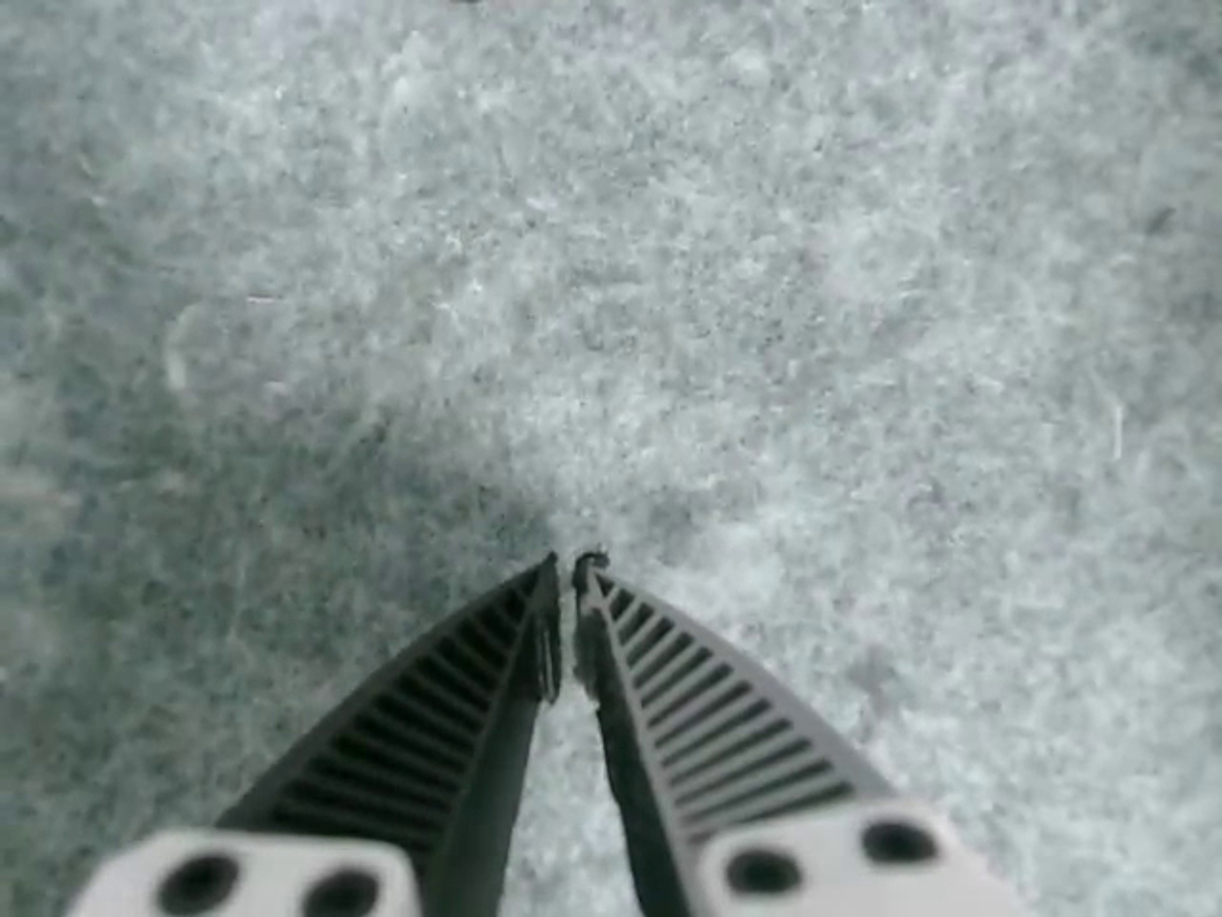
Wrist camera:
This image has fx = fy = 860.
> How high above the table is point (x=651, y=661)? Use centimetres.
3.0cm
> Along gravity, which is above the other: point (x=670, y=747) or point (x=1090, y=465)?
point (x=670, y=747)
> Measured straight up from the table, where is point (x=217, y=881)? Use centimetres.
5.6cm
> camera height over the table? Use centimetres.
13.3cm
